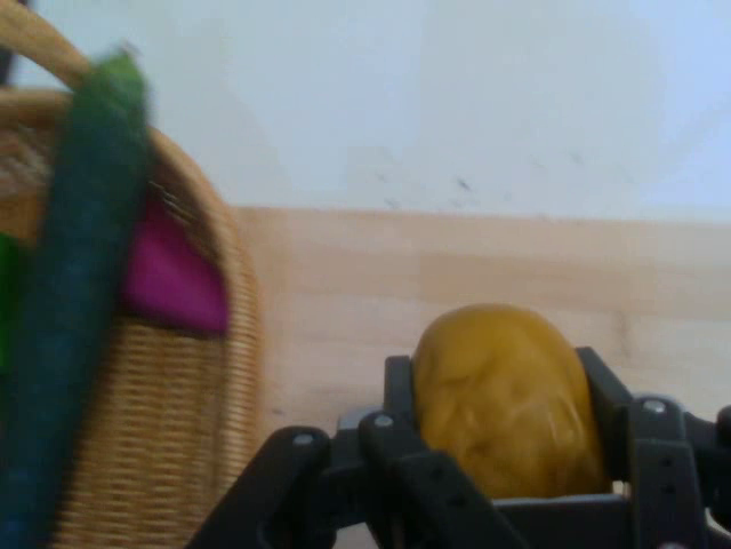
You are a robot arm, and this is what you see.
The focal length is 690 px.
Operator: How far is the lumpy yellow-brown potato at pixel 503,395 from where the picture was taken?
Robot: 0.150 m
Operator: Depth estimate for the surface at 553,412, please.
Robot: 0.147 m
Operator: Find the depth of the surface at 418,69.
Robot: 0.398 m
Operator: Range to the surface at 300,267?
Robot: 0.358 m
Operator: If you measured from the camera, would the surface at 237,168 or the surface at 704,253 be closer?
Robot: the surface at 704,253
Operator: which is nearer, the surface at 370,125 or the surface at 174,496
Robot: the surface at 174,496
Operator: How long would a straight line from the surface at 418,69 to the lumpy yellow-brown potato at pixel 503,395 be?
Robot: 0.287 m
